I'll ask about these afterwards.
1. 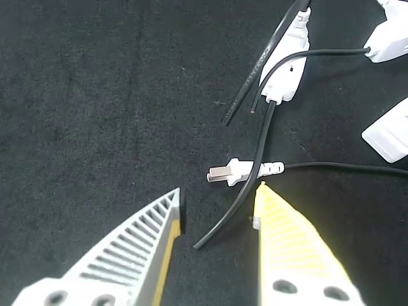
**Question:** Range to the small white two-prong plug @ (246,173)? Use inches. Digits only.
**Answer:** 7.5

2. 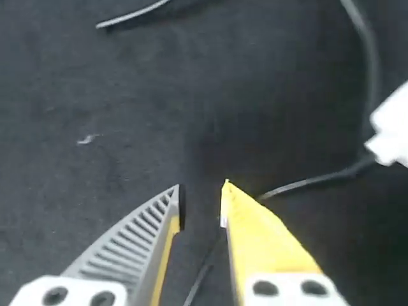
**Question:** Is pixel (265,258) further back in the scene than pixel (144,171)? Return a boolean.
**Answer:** False

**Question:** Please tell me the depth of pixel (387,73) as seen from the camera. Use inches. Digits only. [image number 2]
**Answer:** 5.1

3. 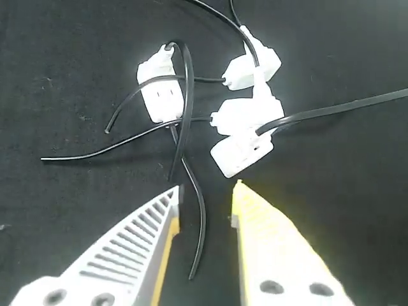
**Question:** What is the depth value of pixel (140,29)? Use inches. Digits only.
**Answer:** 10.8

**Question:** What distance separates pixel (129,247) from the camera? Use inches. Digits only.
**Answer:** 3.5

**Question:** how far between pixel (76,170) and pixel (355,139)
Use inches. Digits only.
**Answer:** 10.6

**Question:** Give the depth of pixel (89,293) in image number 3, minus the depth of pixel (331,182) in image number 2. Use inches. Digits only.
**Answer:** -2.7

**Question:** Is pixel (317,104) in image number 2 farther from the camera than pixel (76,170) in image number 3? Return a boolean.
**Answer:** False

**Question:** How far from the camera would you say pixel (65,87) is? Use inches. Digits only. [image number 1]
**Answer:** 9.3

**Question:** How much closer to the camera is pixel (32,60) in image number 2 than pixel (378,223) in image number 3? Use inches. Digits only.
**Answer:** 5.5

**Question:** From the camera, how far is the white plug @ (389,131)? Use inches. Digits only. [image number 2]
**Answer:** 4.7

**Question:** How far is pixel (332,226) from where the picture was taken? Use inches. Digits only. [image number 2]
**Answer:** 5.6

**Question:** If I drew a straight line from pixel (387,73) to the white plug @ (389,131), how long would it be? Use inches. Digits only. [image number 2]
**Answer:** 1.1

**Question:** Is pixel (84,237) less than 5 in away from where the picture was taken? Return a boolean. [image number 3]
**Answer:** False

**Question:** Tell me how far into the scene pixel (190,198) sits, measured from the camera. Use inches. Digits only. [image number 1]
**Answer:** 8.0

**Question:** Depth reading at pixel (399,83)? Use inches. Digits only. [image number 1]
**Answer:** 9.2

